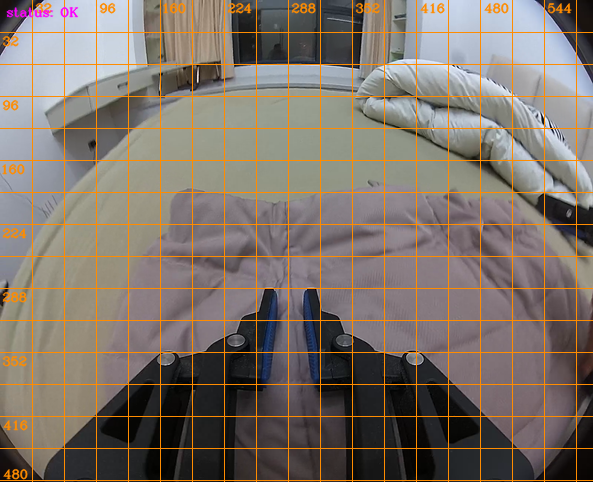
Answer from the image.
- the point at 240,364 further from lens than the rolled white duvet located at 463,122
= no
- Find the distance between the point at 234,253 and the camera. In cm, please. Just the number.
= 15.1
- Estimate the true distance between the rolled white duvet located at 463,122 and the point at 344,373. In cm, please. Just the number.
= 76.5
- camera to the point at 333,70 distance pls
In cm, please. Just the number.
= 210.7
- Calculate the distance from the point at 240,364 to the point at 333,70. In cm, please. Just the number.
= 294.1
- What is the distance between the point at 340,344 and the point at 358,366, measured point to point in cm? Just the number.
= 1.3
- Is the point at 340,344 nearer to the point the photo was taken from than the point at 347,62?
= yes
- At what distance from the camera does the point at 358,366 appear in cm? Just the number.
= 6.4
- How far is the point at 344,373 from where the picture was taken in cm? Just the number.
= 6.6
